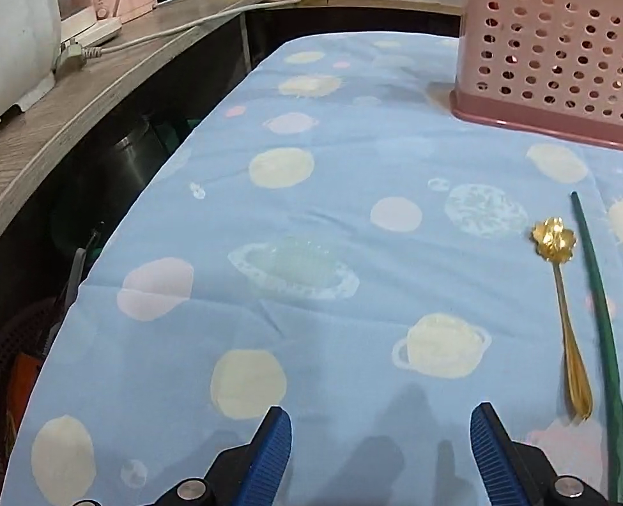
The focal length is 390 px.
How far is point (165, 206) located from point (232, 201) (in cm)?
5.1

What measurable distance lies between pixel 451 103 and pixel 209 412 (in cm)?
30.6

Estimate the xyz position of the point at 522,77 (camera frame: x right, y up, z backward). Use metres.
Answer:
(0.156, 0.145, -0.255)

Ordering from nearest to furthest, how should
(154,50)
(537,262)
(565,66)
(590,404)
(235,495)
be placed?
(235,495)
(590,404)
(537,262)
(565,66)
(154,50)

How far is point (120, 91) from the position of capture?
11.27 inches

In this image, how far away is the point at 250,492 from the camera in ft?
0.254

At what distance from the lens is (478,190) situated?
0.233m

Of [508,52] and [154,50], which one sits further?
[154,50]

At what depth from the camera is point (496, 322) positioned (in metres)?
0.169

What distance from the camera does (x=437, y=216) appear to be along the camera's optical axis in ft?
0.723

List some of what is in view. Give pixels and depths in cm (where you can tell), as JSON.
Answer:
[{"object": "blue planet-print tablecloth", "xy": [314, 214], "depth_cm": 23.2}, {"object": "wooden counter", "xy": [27, 163]}, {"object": "gold spoon", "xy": [560, 303], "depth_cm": 17.0}, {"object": "long green chopstick", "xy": [602, 329], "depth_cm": 15.5}, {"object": "pink perforated utensil holder", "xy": [557, 67], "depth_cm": 24.1}]

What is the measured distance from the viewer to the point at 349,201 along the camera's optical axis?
23.6 cm

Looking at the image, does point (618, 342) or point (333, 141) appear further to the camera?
point (333, 141)

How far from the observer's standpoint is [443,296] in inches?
7.18

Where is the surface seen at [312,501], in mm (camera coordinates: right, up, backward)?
(-3, -93, -127)

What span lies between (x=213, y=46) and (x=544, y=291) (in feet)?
1.942

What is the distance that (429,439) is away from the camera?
0.451 feet

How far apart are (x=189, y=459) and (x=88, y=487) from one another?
5.8 cm
